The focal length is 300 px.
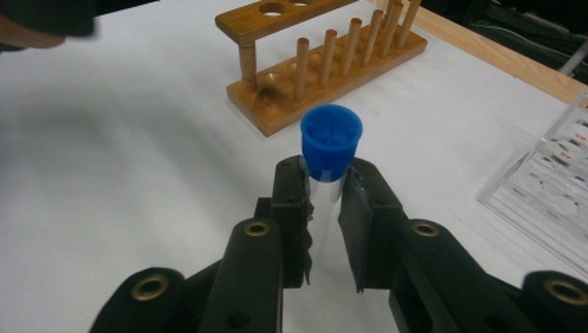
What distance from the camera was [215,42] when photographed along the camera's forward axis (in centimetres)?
36.4

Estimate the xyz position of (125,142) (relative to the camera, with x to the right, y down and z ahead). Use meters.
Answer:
(-0.148, -0.021, 0.264)

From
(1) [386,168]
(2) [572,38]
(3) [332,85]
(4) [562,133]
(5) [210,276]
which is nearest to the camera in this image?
(5) [210,276]

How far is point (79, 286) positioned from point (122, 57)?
0.832ft

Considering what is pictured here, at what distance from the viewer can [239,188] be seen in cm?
24.1

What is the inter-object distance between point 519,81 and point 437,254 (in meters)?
0.38

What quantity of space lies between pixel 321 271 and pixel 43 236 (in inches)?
7.65

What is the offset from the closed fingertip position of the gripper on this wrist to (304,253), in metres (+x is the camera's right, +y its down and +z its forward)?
(-0.006, 0.017, -0.032)

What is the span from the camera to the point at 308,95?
11.38 inches

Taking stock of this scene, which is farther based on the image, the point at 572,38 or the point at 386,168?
the point at 572,38

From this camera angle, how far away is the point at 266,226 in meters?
0.07

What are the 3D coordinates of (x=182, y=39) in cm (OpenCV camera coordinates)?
(-13.5, -15.3, 36.4)

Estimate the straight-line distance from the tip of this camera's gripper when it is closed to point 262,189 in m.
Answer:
0.13

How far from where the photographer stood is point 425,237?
0.223 ft

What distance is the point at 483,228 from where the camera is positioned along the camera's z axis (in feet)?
0.75

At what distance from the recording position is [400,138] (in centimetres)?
28.1

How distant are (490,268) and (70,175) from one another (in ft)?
1.07

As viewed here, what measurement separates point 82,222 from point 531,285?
0.836ft

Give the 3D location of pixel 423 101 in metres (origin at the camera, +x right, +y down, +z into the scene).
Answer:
(0.136, -0.067, 0.314)

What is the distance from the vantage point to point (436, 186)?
25.0 centimetres

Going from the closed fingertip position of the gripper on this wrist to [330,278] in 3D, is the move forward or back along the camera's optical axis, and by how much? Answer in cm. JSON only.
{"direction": "forward", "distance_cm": 8.9}

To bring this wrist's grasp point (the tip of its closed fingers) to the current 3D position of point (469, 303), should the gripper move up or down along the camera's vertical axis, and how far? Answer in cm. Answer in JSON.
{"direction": "down", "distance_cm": 1.6}

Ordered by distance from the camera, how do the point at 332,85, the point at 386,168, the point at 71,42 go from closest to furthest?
the point at 386,168 < the point at 332,85 < the point at 71,42

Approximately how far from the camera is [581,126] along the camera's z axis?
19.7 centimetres

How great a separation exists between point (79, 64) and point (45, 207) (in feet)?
0.59

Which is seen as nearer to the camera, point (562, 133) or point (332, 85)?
point (562, 133)

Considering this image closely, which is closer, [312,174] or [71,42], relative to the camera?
[312,174]
